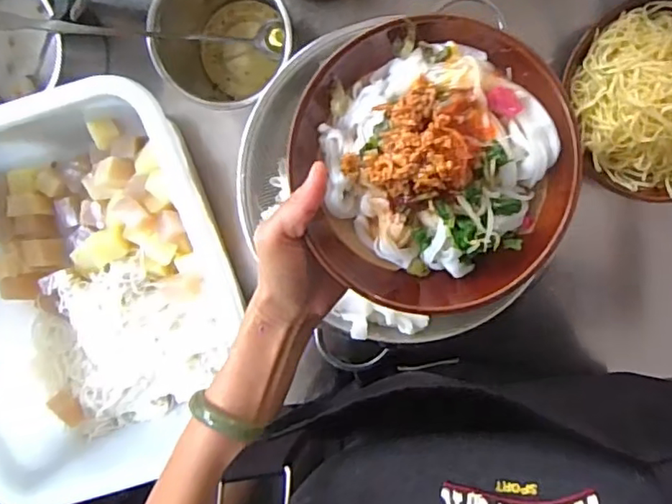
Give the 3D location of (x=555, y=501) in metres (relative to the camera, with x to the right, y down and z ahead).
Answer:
(0.096, 0.108, 0.241)

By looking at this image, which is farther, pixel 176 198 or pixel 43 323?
pixel 43 323

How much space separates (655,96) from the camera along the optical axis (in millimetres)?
436

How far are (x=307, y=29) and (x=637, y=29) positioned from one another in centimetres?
30.7

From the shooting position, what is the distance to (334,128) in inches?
14.54

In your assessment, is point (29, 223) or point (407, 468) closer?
point (407, 468)

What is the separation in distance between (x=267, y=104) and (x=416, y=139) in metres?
0.19

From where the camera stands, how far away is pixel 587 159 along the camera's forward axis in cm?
48.8

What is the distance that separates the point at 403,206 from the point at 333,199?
49 mm

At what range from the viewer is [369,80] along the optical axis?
365mm

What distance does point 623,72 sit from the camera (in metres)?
0.45

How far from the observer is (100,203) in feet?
1.89

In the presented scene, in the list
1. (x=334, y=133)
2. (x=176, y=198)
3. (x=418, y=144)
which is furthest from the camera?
(x=176, y=198)

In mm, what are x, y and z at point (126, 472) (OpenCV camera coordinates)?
(-203, 219, 624)

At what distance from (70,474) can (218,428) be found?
0.894 feet

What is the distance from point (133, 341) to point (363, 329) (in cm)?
22.6

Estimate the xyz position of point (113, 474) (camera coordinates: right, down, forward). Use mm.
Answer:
(-214, 218, 619)

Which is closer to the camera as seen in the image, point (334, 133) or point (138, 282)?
point (334, 133)

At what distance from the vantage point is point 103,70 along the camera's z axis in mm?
577

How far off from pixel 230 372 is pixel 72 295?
0.25 meters

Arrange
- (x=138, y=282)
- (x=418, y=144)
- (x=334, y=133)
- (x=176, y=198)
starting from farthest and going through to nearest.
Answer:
(x=138, y=282), (x=176, y=198), (x=334, y=133), (x=418, y=144)

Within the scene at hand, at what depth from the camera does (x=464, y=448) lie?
0.932 feet

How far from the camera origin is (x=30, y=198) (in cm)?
59.1
